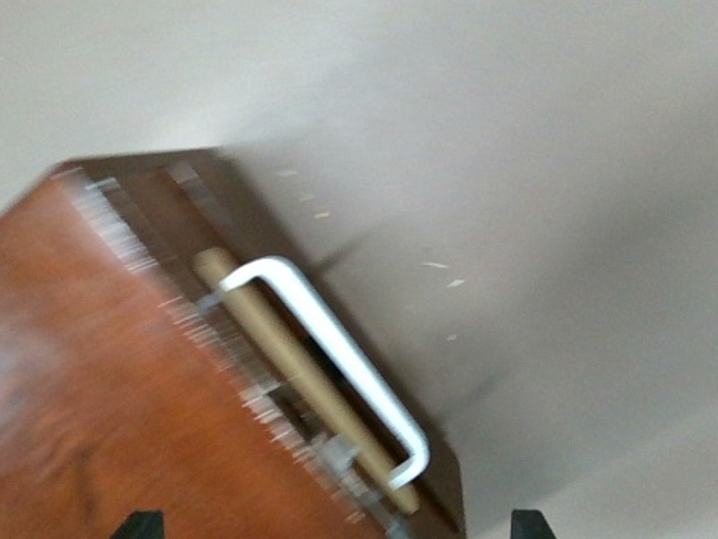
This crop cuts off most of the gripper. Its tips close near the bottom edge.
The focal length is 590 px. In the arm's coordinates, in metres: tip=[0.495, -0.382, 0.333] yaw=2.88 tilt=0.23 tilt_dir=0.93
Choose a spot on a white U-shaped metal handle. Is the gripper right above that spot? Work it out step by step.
White U-shaped metal handle: at (274, 271)
Where the gripper would land: (397, 253)
Offset right in the picture ≈ -0.061 m
Offset up in the picture ≈ 0.026 m (as if seen from straight overhead; perspective puts the point's pixel below the landing spot)
Picture right, in the arm's axes = (cos(yaw), sin(yaw)) = (cos(2.88), sin(2.88)) = (-0.966, 0.259)
Picture up, in the arm's axes = (-sin(yaw), cos(yaw)) = (-0.259, -0.966)
Move = offset right · picture right + offset up · picture up = -0.061 · (-0.966, 0.259) + 0.026 · (-0.259, -0.966) = (0.052, -0.041) m
Goal = tip + move = (0.495, -0.382) + (0.052, -0.041) = (0.547, -0.423) m
Distance to move = √(0.052² + (-0.041)²) = 0.066 m
Lined up (within 0.02 m)? 0.066 ≥ 0.02, so no
